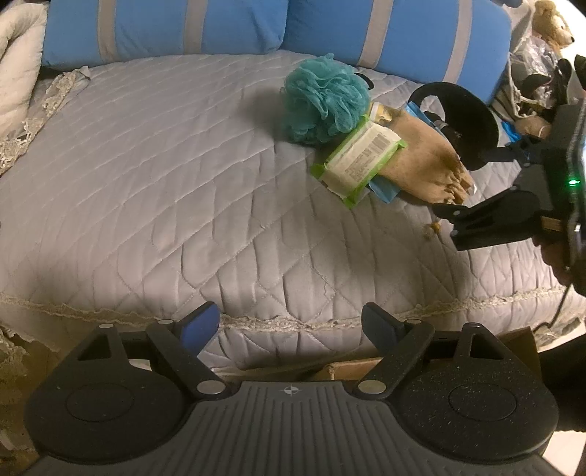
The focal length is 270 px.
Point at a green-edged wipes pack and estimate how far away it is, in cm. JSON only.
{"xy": [361, 157], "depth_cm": 28.4}
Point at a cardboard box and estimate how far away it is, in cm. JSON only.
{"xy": [351, 368], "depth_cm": 19.3}
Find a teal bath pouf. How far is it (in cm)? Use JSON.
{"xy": [324, 100], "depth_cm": 26.8}
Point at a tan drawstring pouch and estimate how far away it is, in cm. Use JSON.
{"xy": [425, 161], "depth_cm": 29.2}
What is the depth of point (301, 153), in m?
0.326
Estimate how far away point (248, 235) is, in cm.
25.6
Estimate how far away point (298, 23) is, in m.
0.450
